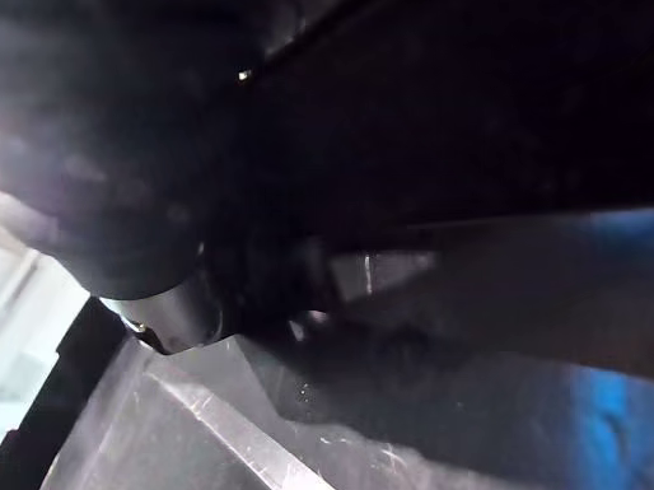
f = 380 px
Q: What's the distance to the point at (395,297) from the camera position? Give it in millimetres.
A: Roughly 101 mm.
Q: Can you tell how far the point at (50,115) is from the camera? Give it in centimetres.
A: Roughly 5.8 cm.
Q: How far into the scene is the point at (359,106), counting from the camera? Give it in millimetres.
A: Roughly 71 mm.
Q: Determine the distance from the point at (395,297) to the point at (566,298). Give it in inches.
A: Roughly 1.4 in.
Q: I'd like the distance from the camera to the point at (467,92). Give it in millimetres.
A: Roughly 65 mm.
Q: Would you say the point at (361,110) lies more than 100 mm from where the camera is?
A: Nope.
